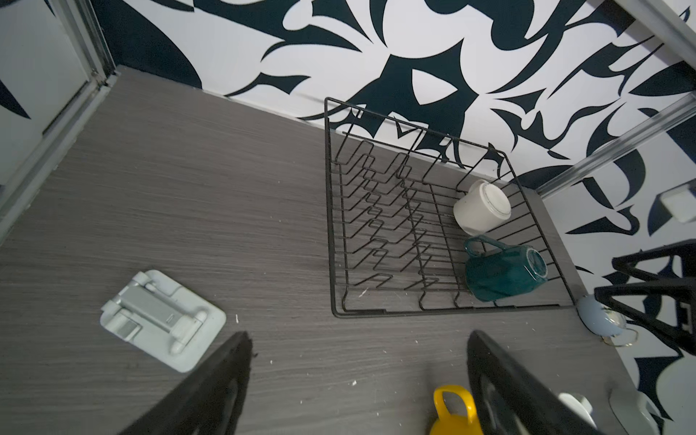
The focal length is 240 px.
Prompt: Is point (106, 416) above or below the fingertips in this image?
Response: below

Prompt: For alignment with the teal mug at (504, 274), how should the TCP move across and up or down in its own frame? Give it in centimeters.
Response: right: 25.1 centimetres; down: 18.8 centimetres

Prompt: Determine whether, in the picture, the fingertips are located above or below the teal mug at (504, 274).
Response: below

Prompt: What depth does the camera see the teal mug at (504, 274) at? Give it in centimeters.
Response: approx. 40.8 centimetres

